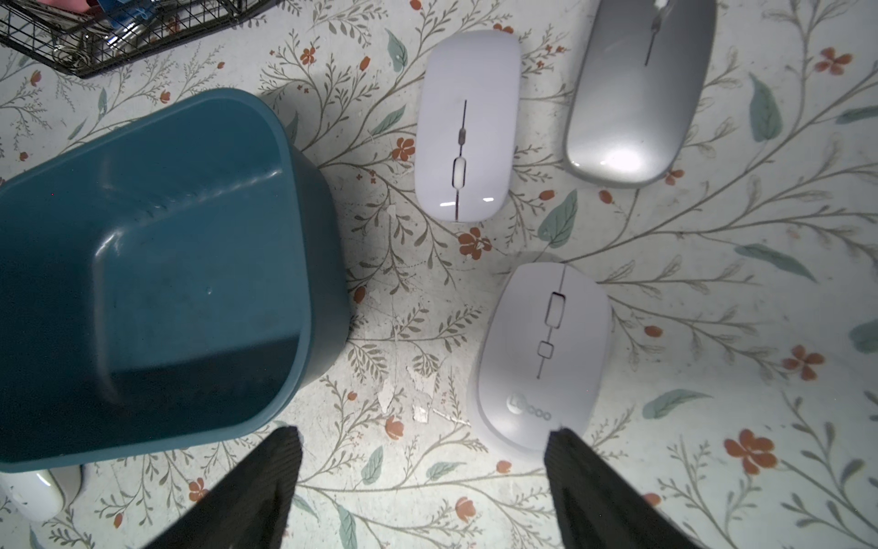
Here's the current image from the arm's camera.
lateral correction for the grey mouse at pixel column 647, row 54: Right
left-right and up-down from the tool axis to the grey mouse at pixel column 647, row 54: 11.0 centimeters to the right, then 10.9 centimeters up
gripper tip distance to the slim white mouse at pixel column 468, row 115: 15.5 centimeters
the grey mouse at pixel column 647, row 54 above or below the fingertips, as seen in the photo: Above
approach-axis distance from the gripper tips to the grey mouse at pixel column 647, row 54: 12.1 centimeters
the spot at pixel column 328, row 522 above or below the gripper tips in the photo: Below
